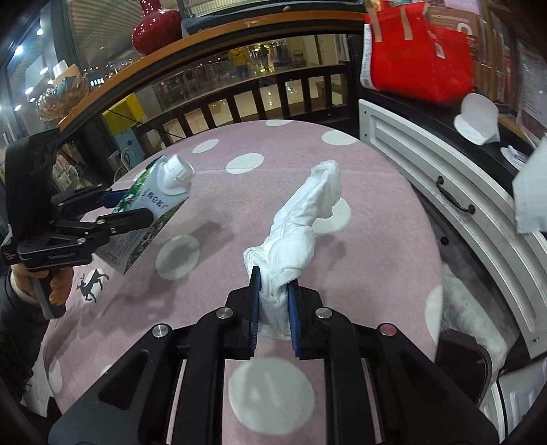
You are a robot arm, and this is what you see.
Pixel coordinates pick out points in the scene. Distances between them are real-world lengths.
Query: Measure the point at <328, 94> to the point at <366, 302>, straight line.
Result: 48.1 inches
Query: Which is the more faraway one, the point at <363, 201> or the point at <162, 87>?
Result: the point at <162, 87>
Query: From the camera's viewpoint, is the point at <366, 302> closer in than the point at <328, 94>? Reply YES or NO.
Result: YES
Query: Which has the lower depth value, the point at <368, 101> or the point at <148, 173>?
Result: the point at <148, 173>
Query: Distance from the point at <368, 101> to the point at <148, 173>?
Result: 22.8 inches
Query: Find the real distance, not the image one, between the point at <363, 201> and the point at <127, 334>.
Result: 12.6 inches
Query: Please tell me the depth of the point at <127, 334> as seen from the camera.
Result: 6.7 inches
